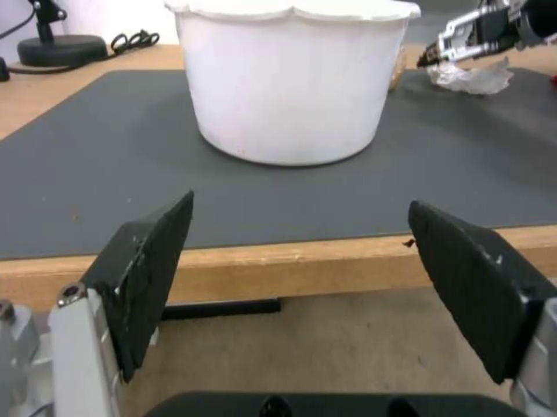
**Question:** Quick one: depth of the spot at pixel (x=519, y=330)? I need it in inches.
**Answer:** 2.9 in.

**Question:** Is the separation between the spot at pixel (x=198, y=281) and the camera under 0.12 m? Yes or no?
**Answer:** No.

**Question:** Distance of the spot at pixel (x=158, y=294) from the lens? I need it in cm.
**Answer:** 9.7 cm.

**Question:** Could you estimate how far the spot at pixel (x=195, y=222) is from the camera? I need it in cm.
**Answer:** 19.0 cm.

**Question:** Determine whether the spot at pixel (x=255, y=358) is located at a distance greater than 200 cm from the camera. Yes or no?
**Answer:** No.

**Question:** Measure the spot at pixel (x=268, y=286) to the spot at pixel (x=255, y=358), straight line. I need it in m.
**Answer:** 0.886 m.

